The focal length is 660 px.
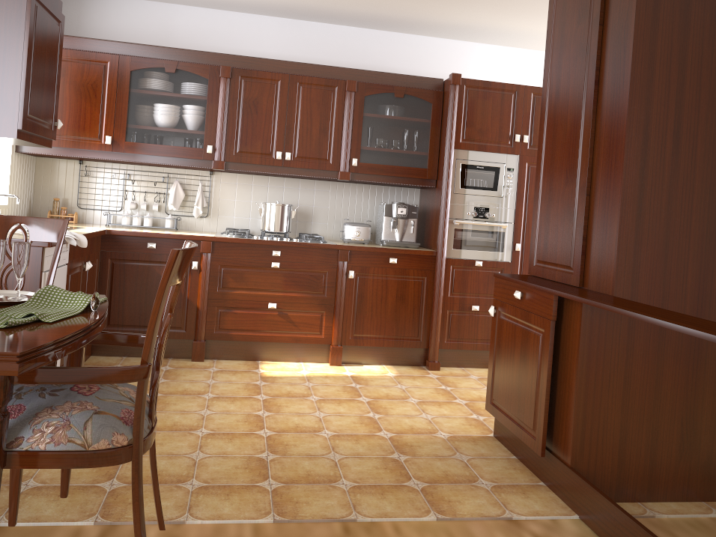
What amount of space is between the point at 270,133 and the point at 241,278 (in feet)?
3.25

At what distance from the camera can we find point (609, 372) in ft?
8.43

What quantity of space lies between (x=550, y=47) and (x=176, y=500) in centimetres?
253

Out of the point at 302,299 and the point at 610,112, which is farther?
the point at 302,299

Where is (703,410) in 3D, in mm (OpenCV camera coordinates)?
(1368, 558, 2656)

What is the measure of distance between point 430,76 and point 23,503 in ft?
13.0

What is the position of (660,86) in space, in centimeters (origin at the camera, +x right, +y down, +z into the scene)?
(117, -70, 249)

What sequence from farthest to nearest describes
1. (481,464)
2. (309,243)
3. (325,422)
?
(309,243), (325,422), (481,464)

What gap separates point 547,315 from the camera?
2.67 metres

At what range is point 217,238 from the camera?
14.1ft

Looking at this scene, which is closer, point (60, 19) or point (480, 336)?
point (60, 19)

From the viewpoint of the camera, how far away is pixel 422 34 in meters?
4.98

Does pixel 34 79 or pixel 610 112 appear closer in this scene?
pixel 610 112

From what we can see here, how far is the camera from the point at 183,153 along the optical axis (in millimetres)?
4350

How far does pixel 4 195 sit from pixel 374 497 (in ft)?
8.56

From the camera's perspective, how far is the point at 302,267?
4.45 metres

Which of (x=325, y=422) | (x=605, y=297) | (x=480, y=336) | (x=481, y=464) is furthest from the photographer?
(x=480, y=336)

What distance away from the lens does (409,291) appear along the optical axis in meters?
4.59

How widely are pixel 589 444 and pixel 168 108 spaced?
3.24 m

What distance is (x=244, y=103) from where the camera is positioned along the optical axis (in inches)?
173

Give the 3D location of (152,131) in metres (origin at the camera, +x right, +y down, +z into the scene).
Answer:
(-1.35, -0.90, 4.31)

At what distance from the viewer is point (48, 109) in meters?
3.28

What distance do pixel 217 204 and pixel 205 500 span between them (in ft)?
9.30
